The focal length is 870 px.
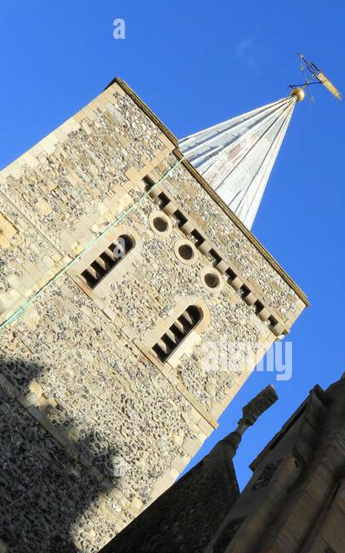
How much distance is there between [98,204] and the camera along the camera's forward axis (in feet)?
61.6

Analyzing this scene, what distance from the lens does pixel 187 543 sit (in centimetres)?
964

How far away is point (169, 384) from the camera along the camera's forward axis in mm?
17843

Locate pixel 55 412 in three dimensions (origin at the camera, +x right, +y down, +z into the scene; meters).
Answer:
(-2.08, 2.41, 15.61)

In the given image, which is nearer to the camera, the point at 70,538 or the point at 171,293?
the point at 70,538

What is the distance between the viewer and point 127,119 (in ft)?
67.4

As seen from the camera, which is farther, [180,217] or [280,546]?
[180,217]

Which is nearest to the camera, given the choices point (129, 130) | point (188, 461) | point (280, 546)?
point (280, 546)

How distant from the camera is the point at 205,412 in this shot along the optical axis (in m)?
18.1

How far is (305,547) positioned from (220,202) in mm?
15117

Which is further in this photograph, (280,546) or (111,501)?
(111,501)

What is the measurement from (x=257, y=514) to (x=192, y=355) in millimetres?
11621

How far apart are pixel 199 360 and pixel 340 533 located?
11642 millimetres

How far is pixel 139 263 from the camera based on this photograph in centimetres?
1901

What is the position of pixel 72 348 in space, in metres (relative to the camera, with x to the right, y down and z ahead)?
(-1.88, 1.37, 16.69)

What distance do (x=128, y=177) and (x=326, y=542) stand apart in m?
13.7

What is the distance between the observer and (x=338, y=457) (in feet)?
24.8

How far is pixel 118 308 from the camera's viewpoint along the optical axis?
59.1 ft

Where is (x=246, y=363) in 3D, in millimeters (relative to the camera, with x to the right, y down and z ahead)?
(1684, 1955, 19706)

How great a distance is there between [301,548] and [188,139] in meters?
21.2

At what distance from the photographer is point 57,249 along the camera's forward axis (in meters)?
17.5

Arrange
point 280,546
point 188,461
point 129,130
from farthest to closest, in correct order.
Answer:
point 129,130 → point 188,461 → point 280,546

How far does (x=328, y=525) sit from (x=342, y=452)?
83 centimetres
